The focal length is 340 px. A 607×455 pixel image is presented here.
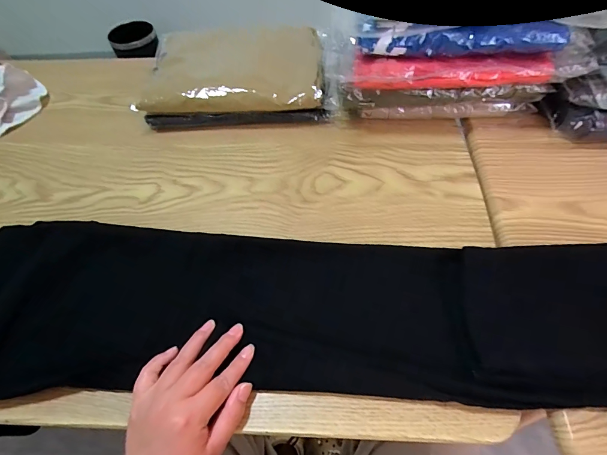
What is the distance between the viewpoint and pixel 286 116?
506 mm

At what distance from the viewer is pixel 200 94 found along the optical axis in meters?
0.47

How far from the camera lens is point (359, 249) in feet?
1.22

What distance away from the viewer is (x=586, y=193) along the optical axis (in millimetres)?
404

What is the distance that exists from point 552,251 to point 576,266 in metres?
0.02

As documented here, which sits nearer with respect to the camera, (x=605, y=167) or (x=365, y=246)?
(x=365, y=246)

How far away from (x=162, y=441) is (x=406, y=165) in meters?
0.40

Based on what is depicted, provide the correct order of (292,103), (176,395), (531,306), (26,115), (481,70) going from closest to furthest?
(176,395) < (531,306) < (481,70) < (292,103) < (26,115)

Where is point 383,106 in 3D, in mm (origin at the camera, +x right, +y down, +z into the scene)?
(110, -168, 465)

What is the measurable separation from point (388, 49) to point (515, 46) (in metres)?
0.14

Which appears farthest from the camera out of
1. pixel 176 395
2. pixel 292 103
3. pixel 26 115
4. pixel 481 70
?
pixel 26 115

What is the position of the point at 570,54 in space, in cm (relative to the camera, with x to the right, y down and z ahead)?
(31.3, -20.4, 39.4)

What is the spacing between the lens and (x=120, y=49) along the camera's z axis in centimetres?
165.9

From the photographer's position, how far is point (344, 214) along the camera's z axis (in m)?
0.42

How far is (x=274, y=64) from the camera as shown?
0.50m

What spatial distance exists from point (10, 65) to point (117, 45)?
4.417 ft

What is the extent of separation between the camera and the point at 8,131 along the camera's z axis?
535mm

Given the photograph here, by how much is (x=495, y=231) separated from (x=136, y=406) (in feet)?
1.34

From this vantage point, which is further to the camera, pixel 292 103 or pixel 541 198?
pixel 292 103

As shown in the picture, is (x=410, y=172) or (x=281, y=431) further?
(x=410, y=172)

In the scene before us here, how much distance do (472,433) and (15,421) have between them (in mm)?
412

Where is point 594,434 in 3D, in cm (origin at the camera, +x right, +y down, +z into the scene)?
(23.8, 17.0, 27.5)

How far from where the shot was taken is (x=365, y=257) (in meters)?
0.37
